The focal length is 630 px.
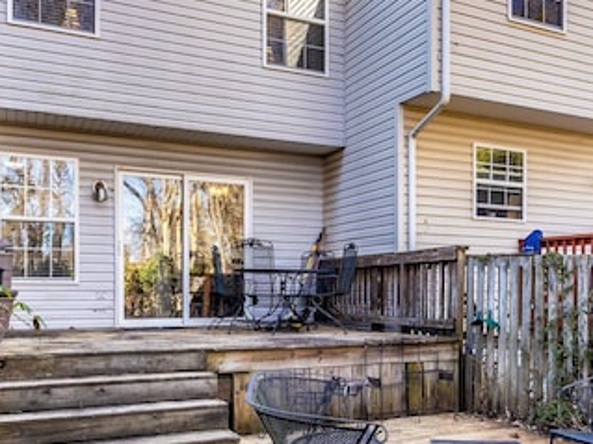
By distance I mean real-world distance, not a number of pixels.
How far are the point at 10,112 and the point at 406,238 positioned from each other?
4.62 metres

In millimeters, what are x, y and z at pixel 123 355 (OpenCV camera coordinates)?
(-1223, 931, 4522)

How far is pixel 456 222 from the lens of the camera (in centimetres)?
787

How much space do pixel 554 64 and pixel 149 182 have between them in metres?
5.24

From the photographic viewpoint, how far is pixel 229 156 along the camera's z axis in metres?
8.21

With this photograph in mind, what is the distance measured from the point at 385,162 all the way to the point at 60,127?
3858mm

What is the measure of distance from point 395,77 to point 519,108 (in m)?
1.59

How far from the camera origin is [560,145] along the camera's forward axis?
8.70m

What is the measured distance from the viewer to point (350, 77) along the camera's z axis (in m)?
8.19

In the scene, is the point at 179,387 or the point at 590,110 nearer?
the point at 179,387

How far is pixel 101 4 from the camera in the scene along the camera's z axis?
22.6ft

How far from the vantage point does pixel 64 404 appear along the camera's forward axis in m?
4.11

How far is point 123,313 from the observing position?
769 centimetres

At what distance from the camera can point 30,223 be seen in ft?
23.7

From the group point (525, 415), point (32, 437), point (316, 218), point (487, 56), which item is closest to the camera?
point (32, 437)

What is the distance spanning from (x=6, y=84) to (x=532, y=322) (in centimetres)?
559

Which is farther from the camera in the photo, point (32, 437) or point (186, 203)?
point (186, 203)

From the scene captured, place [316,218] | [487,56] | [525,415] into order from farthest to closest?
[316,218]
[487,56]
[525,415]

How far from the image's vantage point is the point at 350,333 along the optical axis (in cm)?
674

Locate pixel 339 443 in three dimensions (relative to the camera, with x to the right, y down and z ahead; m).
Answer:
(0.17, 0.86, 2.57)

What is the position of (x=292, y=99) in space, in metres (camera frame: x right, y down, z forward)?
(-0.05, -1.59, 7.93)

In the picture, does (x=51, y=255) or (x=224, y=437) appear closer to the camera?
(x=224, y=437)

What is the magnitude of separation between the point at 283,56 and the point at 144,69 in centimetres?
186
